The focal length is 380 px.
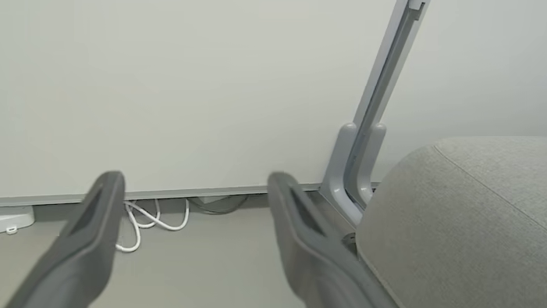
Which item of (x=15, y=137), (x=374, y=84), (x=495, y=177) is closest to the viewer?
(x=495, y=177)

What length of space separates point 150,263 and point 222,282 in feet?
0.467

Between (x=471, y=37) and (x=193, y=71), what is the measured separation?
1.985 feet

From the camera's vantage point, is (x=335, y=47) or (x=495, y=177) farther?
(x=335, y=47)

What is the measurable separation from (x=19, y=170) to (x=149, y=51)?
1.062ft

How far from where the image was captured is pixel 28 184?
650 millimetres

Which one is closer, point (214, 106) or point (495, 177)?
point (495, 177)

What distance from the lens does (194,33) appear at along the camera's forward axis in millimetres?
637

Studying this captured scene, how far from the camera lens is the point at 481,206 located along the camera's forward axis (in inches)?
20.47

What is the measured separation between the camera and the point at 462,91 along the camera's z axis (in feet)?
3.156

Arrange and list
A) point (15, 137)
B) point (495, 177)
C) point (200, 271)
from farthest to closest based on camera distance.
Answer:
point (200, 271)
point (15, 137)
point (495, 177)

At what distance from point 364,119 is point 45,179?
2.253 feet

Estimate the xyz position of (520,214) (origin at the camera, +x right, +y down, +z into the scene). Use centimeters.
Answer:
(28.5, 7.1, 48.9)

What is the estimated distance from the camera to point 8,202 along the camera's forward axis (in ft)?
2.134

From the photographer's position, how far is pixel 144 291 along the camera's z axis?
2.120 feet

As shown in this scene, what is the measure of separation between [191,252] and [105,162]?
0.249 m

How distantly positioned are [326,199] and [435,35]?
422 millimetres

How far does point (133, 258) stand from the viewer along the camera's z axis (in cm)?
70.4

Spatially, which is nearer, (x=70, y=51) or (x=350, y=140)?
(x=70, y=51)

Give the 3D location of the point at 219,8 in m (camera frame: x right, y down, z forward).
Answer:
(-0.089, -0.244, 0.634)

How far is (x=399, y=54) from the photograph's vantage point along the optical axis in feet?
2.744

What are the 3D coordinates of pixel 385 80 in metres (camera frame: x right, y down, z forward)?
(0.234, -0.155, 0.864)

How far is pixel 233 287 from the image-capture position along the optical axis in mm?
710
